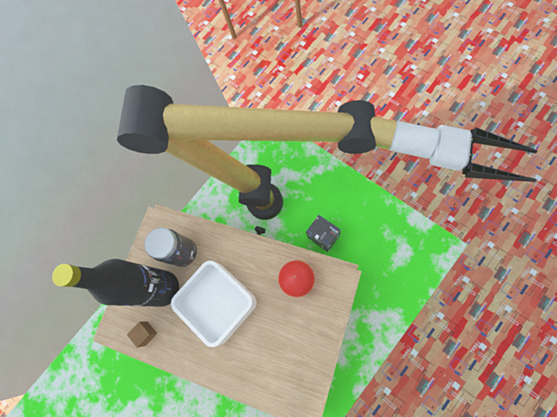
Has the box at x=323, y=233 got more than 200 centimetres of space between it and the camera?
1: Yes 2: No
2
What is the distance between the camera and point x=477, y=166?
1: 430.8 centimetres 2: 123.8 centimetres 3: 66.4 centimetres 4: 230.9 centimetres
3
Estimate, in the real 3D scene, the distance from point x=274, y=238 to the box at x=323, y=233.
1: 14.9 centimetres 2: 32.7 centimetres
1
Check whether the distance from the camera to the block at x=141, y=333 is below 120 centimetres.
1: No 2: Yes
2
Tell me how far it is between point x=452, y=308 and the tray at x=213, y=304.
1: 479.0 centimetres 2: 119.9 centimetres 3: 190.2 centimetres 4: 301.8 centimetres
2
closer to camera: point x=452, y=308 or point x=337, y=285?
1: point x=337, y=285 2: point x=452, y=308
1
